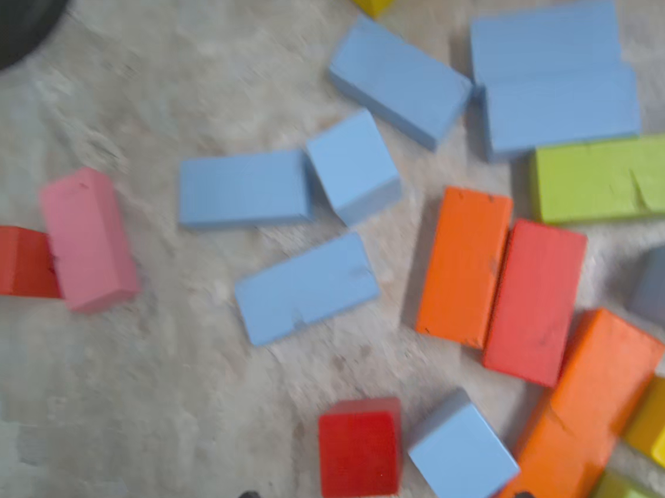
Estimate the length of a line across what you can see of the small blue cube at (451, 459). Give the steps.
Physical size ≈ 3.0 cm
Opposite edges: (425, 479), (493, 430)
Size in pixels = sqrt((493 - 425)^2 + (479 - 430)^2) = 84 px
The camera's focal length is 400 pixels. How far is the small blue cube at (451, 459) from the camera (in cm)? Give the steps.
Distance = focal length * physical size / size in pixels = 400 * 3.0 / 84 = 14.3 cm
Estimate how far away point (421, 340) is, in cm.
17.6
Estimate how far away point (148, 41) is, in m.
0.202
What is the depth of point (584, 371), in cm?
15.3
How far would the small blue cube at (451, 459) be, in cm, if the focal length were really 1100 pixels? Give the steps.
Distance = focal length * physical size / size in pixels = 1100 * 3.0 / 84 = 39.3 cm
